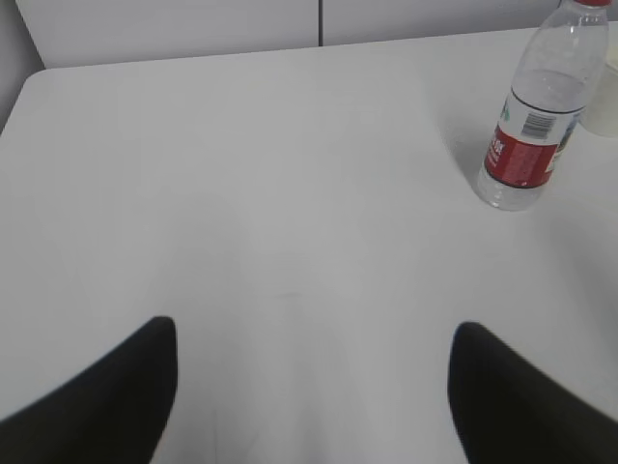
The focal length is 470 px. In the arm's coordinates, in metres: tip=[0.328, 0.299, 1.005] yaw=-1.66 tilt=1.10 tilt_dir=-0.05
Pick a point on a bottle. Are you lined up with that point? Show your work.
Bottle: at (537, 111)
Going straight down, the gripper lands: below the picture
Gap right in the picture ≈ 0.171 m
Gap up in the picture ≈ 0.266 m
Picture right, in the arm's axes = (cos(yaw), sin(yaw)) = (cos(-1.66), sin(-1.66)) = (-0.089, -0.996)
Picture up, in the arm's axes = (-sin(yaw), cos(yaw)) = (0.996, -0.089)
Move = gap right × picture right + gap up × picture up = 0.171 × (-0.089, -0.996) + 0.266 × (0.996, -0.089) = (0.250, -0.194) m
New position = tip + move = (0.328, 0.299) + (0.250, -0.194) = (0.578, 0.105) m
Length of the move = √(0.250² + (-0.194)²) = 0.316 m
Lined up (within 0.02 m)? 0.316 ≥ 0.02, so no
